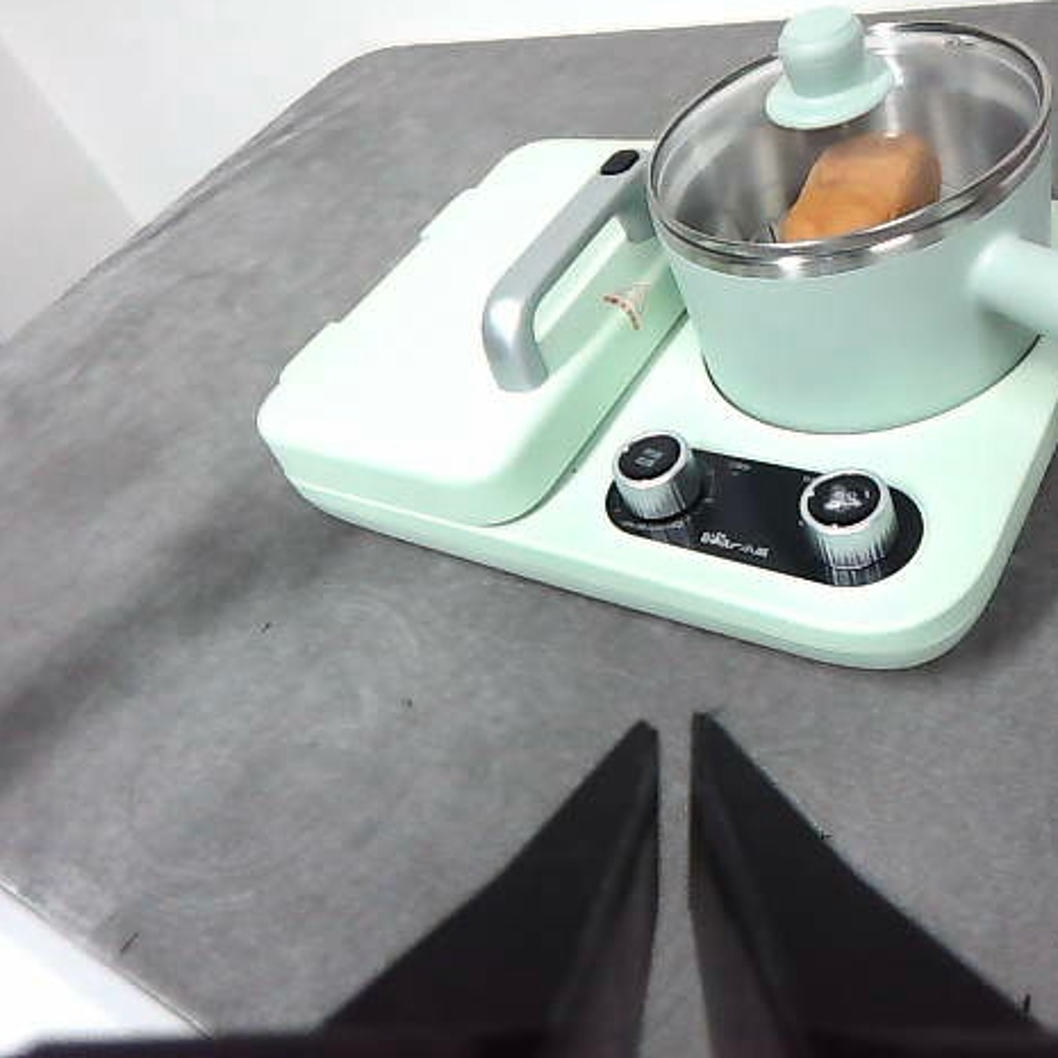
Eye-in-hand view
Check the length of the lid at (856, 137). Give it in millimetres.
Roughly 155 millimetres.
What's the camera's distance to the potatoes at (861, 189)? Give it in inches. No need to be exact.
I'd estimate 15 inches.
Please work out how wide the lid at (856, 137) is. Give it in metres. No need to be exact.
I'd estimate 0.09 metres.
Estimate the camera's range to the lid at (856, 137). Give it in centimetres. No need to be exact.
Its depth is about 40 centimetres.
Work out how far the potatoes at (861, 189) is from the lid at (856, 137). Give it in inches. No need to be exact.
About 1 inch apart.
